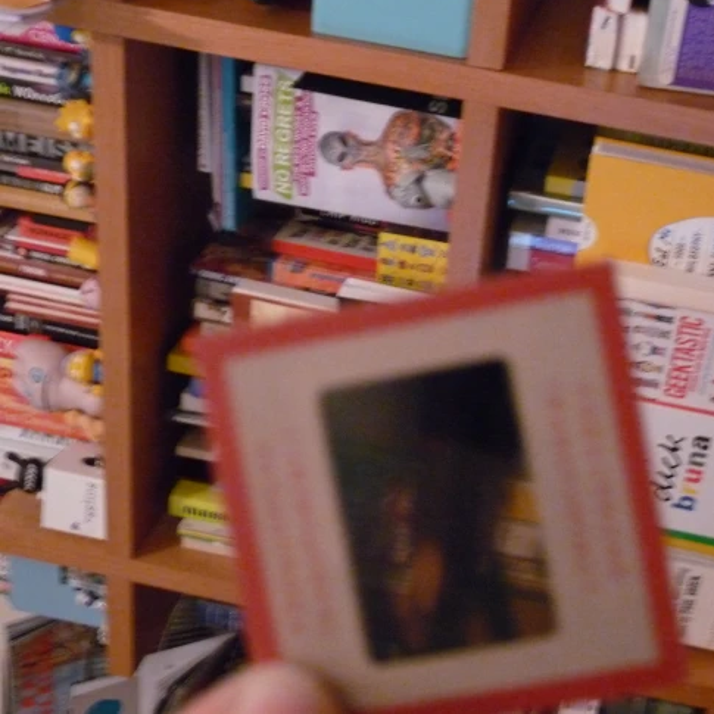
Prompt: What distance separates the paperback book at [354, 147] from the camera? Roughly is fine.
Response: The distance between the lens and the paperback book at [354, 147] is 1.4 m.

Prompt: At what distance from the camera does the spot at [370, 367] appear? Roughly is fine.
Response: The range from the camera to the spot at [370, 367] is 1.0 m.

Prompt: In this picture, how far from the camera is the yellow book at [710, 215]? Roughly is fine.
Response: The distance from the camera to the yellow book at [710, 215] comes out to 1.4 m.

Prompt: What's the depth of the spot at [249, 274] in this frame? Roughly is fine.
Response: The spot at [249, 274] appears at a camera distance of 1.5 m.

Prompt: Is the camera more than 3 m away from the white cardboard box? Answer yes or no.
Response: No

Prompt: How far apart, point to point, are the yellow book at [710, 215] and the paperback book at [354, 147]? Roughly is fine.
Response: The vector from the yellow book at [710, 215] to the paperback book at [354, 147] has a length of 0.3 m.

